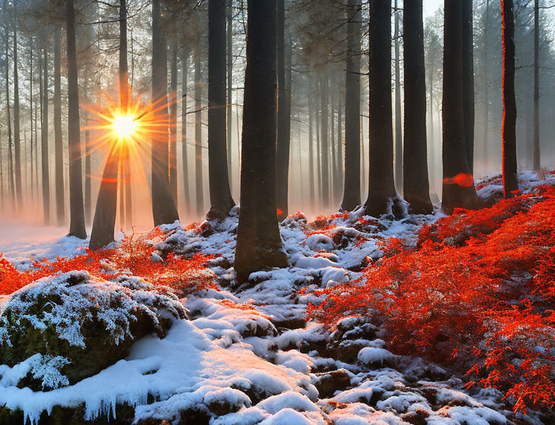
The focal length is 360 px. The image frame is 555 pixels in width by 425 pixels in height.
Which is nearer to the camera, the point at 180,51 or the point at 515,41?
the point at 180,51

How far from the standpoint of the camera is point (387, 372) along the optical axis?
131 inches

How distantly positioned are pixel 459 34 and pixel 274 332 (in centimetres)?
939

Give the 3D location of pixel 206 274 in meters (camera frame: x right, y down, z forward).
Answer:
(-1.04, 0.91, 5.26)

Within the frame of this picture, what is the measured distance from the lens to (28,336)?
2.60 meters

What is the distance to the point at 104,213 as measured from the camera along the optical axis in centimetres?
1105

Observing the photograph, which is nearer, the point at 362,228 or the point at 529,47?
the point at 362,228

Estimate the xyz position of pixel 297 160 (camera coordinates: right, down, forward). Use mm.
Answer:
(3547, -9205, 62875)

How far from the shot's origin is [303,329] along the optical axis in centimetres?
441

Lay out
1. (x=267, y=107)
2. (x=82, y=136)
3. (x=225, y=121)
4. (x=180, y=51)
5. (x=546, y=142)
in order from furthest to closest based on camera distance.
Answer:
(x=546, y=142), (x=82, y=136), (x=180, y=51), (x=225, y=121), (x=267, y=107)

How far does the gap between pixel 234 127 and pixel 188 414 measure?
47.2 meters

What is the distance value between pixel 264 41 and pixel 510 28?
635 centimetres

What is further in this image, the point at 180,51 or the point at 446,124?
the point at 180,51

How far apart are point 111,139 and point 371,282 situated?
10.3m

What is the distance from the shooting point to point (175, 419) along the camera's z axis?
2.37 metres

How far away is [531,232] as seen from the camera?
4.21 m

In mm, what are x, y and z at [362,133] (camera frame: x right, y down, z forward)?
(6540, -6108, 27500)

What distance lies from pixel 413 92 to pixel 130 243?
8.21 meters

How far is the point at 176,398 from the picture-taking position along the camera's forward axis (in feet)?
8.19

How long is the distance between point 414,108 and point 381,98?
1145 mm

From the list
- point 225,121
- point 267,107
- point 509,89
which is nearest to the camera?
point 267,107

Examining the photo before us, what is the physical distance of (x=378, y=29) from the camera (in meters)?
9.23

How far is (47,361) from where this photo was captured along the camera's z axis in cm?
251
